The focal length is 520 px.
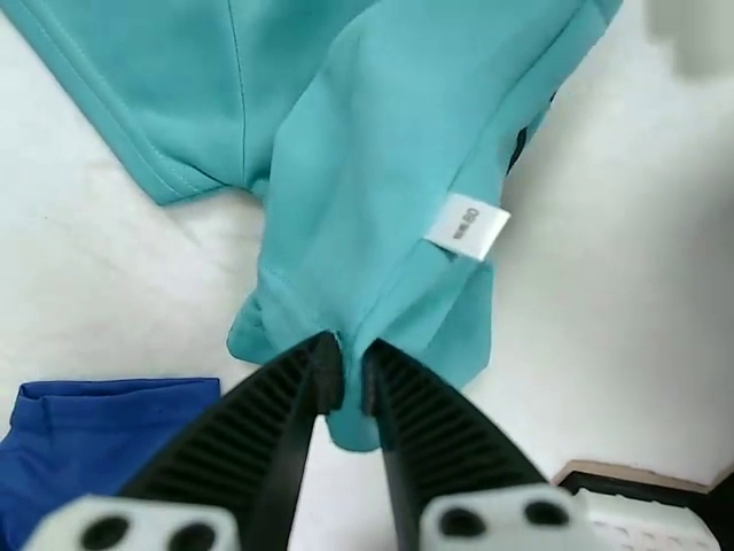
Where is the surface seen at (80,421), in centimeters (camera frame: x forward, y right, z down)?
(25.4, -14.0, 7.1)

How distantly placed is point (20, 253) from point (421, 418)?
0.752 feet

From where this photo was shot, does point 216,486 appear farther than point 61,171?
No

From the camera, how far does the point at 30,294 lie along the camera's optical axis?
0.249 metres

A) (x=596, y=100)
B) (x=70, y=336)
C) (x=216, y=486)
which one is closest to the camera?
(x=216, y=486)

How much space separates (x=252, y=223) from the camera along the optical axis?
0.743 feet

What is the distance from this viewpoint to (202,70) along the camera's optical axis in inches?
8.28

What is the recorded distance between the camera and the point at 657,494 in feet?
0.763

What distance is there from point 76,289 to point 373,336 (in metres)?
0.180

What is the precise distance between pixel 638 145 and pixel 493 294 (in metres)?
0.080

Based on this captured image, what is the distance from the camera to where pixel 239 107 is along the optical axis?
209 millimetres

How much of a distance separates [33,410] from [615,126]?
292 millimetres

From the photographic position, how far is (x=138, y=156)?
212 mm

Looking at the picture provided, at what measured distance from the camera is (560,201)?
20.9 centimetres

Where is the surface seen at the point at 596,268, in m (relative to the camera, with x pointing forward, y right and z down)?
(0.213, 0.094, -0.003)

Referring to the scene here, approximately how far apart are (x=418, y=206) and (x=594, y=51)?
0.115 meters

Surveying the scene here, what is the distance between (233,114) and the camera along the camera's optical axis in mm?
209

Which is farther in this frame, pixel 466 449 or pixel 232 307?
pixel 232 307

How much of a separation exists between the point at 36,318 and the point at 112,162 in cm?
8.8

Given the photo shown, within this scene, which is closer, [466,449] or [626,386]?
[466,449]

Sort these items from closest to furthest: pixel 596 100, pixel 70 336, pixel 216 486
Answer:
1. pixel 216 486
2. pixel 596 100
3. pixel 70 336

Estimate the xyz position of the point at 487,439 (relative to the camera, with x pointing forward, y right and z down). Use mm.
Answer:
(93, 22, 29)

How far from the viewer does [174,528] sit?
70 mm
